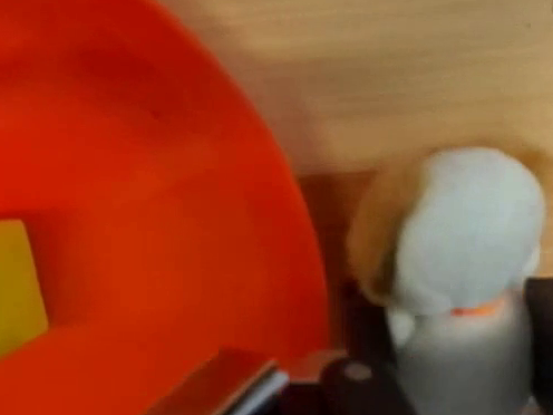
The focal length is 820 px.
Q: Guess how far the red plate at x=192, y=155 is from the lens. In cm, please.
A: 18.0 cm
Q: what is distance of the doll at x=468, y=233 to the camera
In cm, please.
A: 15.5 cm
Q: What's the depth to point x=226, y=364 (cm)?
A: 12.2 cm
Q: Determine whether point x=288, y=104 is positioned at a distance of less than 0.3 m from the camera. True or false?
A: true
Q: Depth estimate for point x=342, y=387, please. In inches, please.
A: 4.7 in
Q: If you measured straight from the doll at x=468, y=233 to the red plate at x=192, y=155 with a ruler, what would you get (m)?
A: 0.063 m
